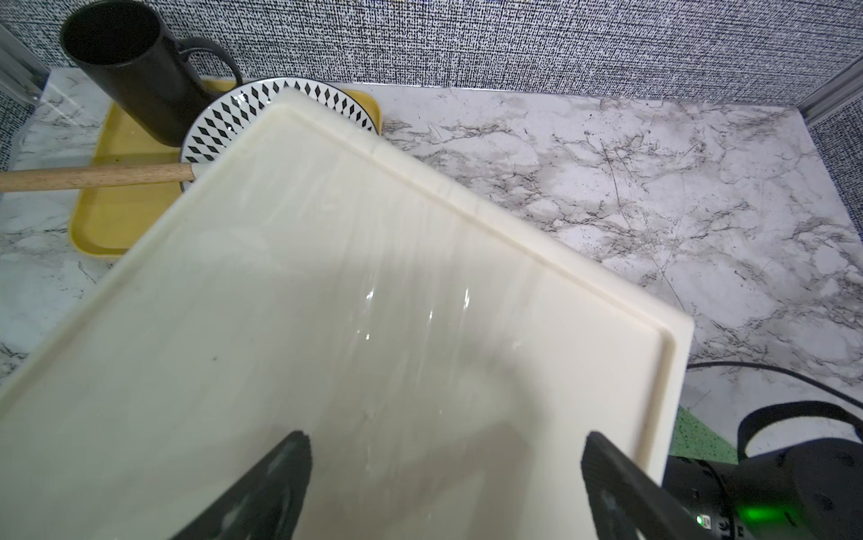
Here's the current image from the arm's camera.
The end effector points straight at the black mug near (x=126, y=70) after shifting 27.4 centimeters left and 11.9 centimeters up.
The end effector points straight at the patterned plate near (x=224, y=122) after shifting 23.7 centimeters left and 7.9 centimeters up.
Along the gripper's pointing direction, the yellow tray near (x=107, y=224) lies ahead of the fingertips by 23.6 centimeters.
The horizontal offset in the image from the tool tip to the yellow tray near (x=107, y=224) is 34.2 centimeters left.
